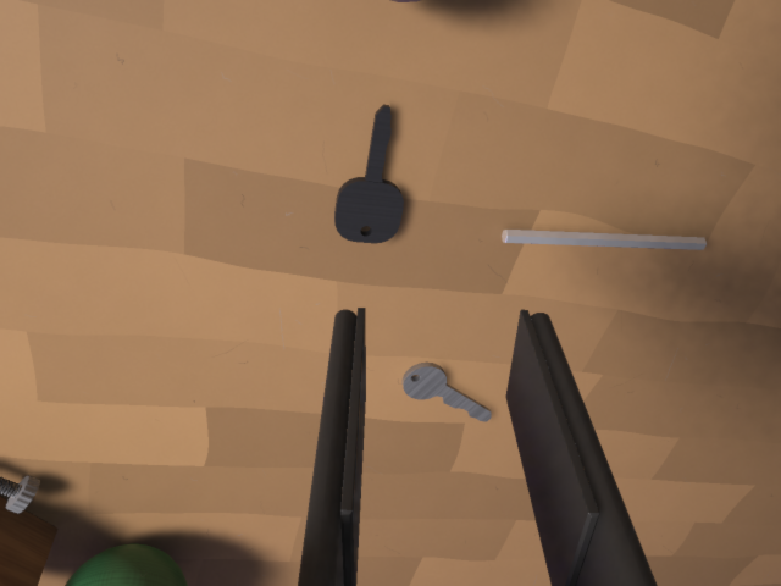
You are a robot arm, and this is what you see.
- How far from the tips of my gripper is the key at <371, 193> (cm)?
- 10.1 cm.
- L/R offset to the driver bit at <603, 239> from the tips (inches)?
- 2.8 in to the right.
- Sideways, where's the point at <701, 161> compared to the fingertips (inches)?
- 4.1 in to the right.
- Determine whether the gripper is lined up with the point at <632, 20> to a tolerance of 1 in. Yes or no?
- No.
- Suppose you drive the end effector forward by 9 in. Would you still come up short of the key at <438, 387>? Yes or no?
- No.
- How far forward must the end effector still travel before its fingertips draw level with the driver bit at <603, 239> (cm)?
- 11.2 cm.
